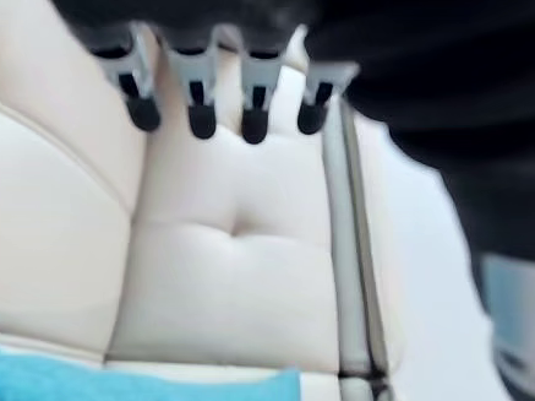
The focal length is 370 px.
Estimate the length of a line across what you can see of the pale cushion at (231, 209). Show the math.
Physical size ≈ 33.0 cm
Opposite edges: (140, 204), (328, 215)
Size in the image = sqrt((328 - 140)^2 + (215 - 204)^2) = 188 px
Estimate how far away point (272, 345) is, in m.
0.522
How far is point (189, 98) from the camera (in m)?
0.159
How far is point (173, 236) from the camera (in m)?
0.549
